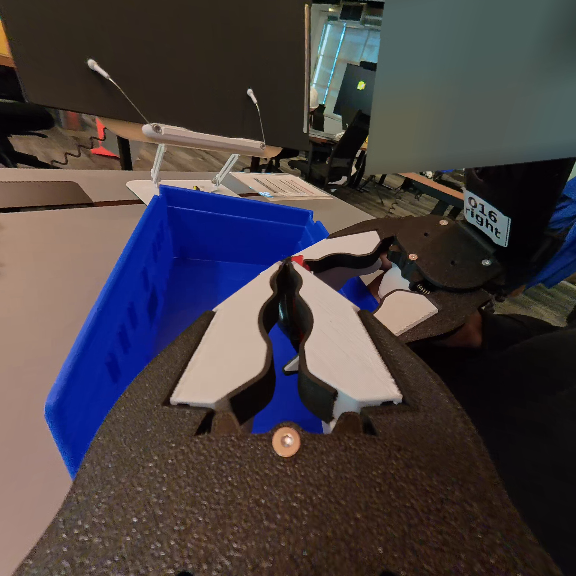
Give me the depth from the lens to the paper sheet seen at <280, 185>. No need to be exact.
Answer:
79 cm
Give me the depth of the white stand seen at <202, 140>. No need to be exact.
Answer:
40 cm
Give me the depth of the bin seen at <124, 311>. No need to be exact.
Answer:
18 cm
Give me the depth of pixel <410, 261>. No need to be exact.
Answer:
17 cm
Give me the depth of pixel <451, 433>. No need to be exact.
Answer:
6 cm
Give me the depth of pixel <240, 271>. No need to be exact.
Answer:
37 cm
